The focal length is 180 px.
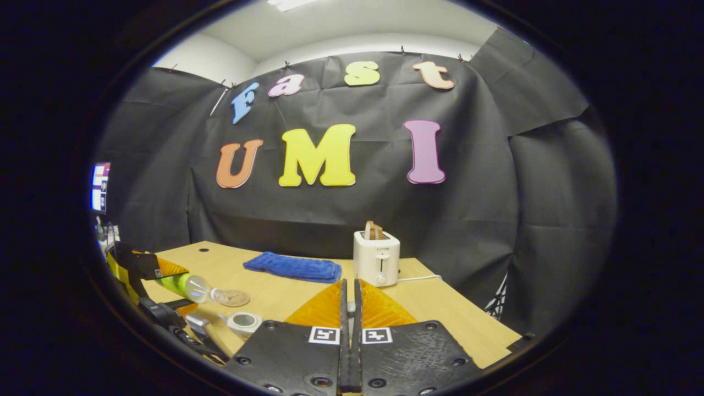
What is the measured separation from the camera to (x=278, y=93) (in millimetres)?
811

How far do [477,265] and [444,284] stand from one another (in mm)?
241

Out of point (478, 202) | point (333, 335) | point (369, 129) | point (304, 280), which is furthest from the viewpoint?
point (369, 129)

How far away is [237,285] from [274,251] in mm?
356

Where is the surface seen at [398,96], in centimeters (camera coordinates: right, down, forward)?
(21.5, -56.3, 68.5)

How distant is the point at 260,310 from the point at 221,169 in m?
0.875

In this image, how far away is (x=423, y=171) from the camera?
0.626 m

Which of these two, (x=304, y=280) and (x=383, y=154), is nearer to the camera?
(x=304, y=280)

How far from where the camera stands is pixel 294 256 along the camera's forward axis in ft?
2.454

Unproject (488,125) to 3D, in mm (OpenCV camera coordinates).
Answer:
(585, -374, 530)

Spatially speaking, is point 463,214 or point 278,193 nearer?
point 463,214

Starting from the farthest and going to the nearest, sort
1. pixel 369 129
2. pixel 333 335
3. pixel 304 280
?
1. pixel 369 129
2. pixel 304 280
3. pixel 333 335

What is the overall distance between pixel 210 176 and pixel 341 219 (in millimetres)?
832

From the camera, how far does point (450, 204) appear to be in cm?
61.6

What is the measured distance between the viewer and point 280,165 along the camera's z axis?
75.6 cm

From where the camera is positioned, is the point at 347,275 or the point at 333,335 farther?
the point at 347,275

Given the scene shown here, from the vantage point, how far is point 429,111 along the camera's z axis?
633 millimetres

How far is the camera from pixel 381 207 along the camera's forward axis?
0.687 metres

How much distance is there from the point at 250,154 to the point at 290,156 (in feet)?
0.834

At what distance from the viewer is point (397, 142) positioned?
669 millimetres

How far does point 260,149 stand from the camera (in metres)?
0.782

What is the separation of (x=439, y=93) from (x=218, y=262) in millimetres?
1295

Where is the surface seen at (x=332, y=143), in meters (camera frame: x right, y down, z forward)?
(-0.089, -0.287, 0.732)
